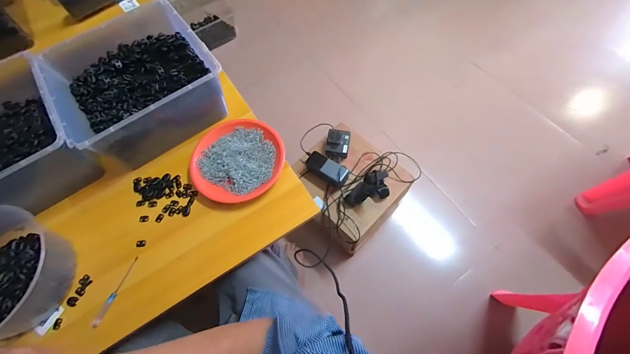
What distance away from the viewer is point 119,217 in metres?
0.569

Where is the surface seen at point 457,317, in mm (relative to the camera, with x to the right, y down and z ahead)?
(493, 487, 982)

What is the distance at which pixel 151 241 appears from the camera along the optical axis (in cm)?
55.3

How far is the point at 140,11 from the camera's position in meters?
0.709

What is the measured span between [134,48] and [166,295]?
1.828 feet

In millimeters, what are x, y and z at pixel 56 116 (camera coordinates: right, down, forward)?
(-465, -110, 512)

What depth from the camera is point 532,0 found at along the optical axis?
61.13 inches

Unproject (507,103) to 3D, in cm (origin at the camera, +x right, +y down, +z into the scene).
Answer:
(81.1, -30.9, 119.8)

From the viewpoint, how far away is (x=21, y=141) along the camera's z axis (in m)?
0.583

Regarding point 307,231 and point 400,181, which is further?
point 307,231

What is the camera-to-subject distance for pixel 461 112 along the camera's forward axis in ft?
4.075

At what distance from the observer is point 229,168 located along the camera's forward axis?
59.0 centimetres

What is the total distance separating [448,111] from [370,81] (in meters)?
0.390

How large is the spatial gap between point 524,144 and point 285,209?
1029 mm

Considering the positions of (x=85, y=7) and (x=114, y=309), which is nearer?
(x=114, y=309)

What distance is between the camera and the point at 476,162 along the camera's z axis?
115.1 centimetres

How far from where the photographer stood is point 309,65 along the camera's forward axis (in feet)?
4.891

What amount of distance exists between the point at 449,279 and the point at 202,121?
3.233ft

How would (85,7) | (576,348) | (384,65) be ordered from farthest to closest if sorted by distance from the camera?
(384,65), (85,7), (576,348)

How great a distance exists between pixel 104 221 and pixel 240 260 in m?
0.290

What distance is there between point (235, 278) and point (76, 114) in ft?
1.500

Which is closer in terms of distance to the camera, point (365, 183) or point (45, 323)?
point (45, 323)

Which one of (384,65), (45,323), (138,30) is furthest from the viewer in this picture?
(384,65)
